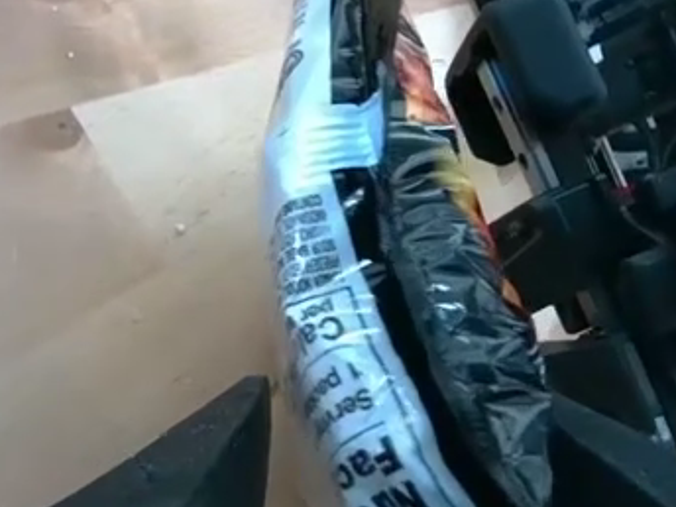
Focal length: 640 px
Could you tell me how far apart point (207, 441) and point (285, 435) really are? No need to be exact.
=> about 93 mm
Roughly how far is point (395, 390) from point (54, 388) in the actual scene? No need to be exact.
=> about 75 mm
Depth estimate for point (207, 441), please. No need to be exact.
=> about 78 mm
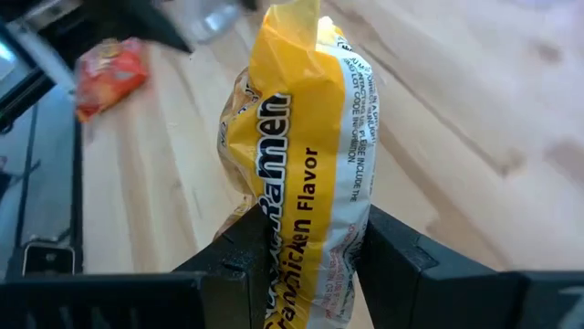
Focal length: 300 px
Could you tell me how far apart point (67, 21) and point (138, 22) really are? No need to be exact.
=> about 63 mm
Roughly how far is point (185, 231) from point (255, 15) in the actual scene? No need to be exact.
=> about 278 mm
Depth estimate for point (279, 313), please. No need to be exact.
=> about 92 mm
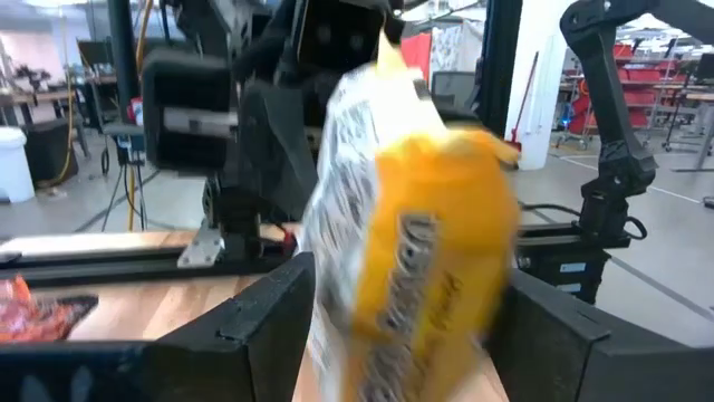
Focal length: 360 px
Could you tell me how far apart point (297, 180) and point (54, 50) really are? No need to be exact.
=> about 5321 mm
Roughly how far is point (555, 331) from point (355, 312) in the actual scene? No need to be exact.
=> about 40 mm
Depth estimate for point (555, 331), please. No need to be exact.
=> about 66 mm
